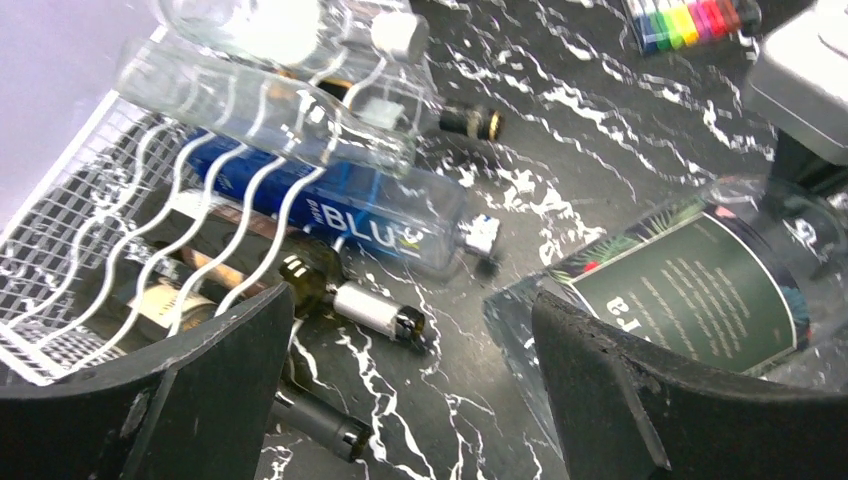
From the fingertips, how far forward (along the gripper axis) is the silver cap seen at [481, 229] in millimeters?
146 millimeters
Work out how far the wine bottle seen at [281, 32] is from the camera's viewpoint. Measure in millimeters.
366 millimeters
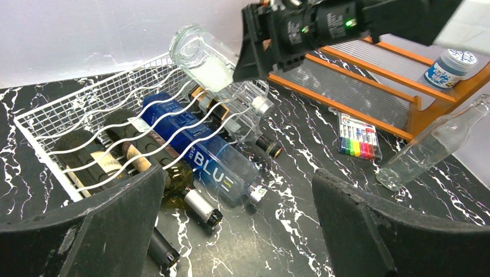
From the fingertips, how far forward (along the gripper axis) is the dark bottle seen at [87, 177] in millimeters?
132 millimeters
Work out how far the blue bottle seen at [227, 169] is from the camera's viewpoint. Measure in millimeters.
452 millimeters
